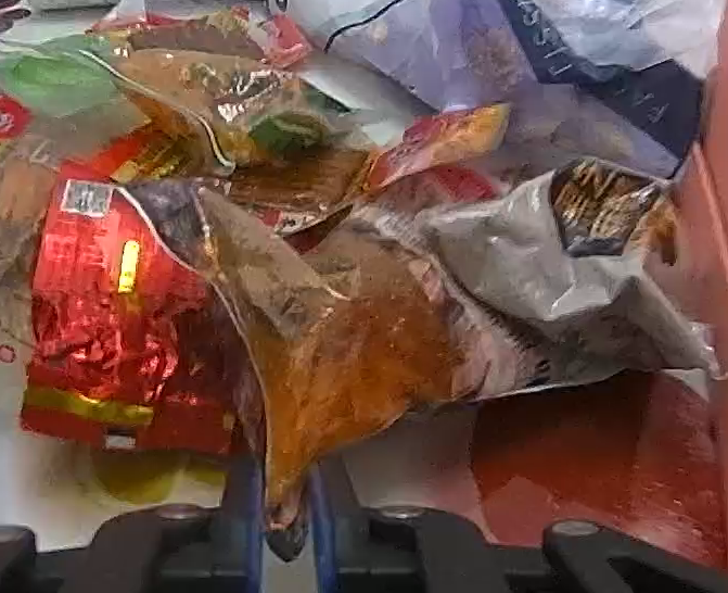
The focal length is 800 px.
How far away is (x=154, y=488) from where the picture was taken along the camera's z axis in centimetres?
20.0

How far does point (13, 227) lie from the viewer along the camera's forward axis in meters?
0.21

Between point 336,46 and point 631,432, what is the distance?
21.3cm

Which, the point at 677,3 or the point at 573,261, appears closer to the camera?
the point at 573,261

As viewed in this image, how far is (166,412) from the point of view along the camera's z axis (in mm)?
183

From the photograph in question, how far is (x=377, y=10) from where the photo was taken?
0.33 metres

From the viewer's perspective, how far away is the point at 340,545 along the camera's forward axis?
0.325 feet

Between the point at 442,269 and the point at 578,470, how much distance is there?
0.222ft

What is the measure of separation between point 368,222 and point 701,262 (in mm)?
131

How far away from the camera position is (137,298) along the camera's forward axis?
6.93 inches

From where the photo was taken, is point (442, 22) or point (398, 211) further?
point (442, 22)

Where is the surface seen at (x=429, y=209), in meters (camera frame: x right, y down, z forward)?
(0.017, -0.022, 0.205)

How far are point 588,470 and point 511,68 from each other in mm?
154

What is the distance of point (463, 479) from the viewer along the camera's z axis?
20.9cm

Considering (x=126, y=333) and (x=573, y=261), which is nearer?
(x=126, y=333)

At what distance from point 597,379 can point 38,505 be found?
0.16 m

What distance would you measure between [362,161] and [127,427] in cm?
14.2

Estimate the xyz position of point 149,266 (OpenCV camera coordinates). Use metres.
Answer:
(-0.048, -0.007, 0.176)

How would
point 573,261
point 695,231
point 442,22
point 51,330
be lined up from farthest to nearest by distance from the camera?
point 442,22, point 695,231, point 573,261, point 51,330

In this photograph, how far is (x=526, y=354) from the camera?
0.697 feet

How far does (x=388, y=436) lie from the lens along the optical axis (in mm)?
218

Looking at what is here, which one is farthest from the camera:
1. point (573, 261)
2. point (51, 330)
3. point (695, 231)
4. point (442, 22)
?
point (442, 22)

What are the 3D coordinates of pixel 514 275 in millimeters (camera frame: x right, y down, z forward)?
(38, -5, 203)
